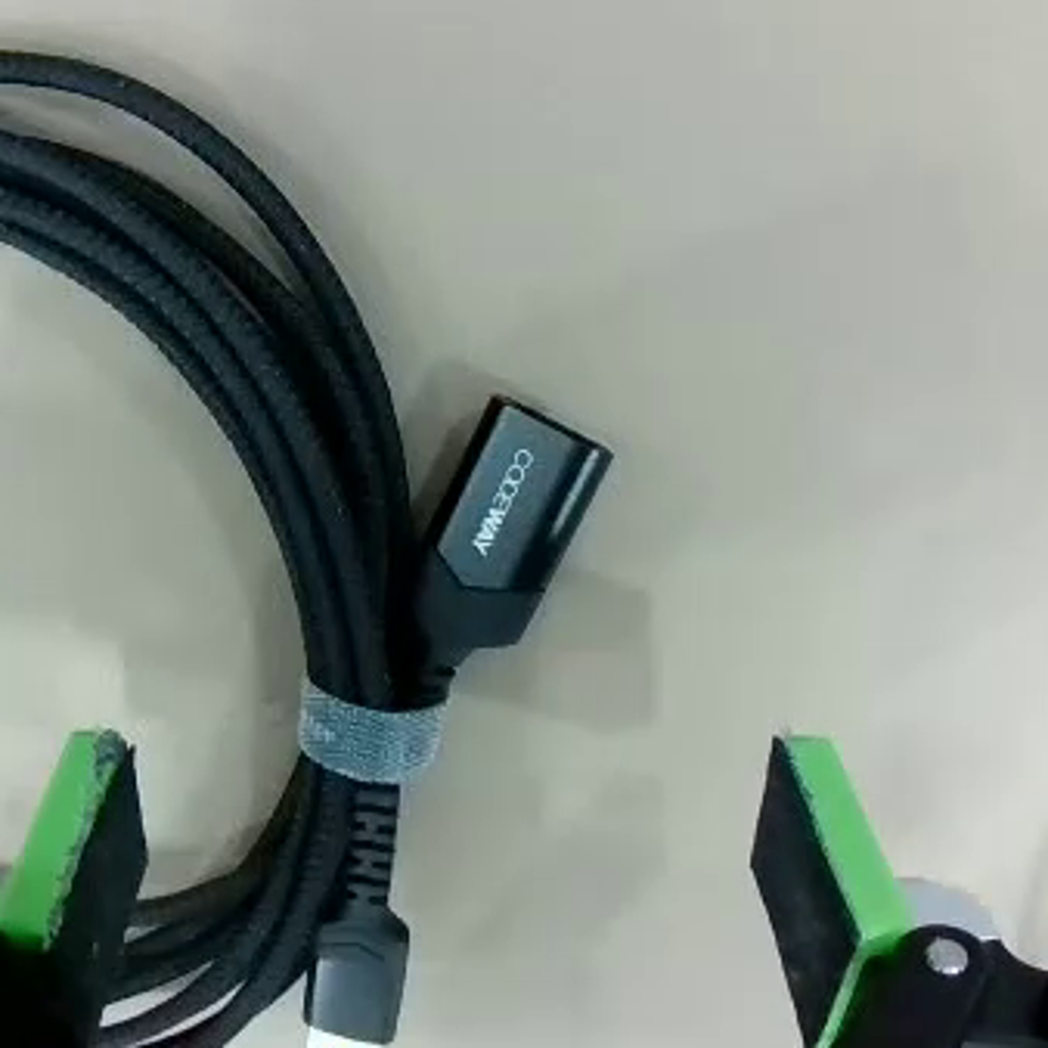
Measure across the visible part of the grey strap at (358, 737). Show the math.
True span ≈ 1.9 cm
Edges: (297, 729), (436, 749)
Apparent span = √((436 − 297)² + (749 − 729)²) = 140 px
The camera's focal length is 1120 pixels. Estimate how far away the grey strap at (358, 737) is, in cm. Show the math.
Distance = focal length × true span / apparent span = 1120 × 1.9 / 140 = 15.2 cm
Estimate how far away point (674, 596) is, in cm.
15.8
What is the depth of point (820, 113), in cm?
14.0
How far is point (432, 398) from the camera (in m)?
0.150
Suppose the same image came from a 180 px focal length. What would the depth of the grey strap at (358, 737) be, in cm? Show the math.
Distance = focal length × true span / apparent span = 180 × 1.9 / 140 = 2.4 cm
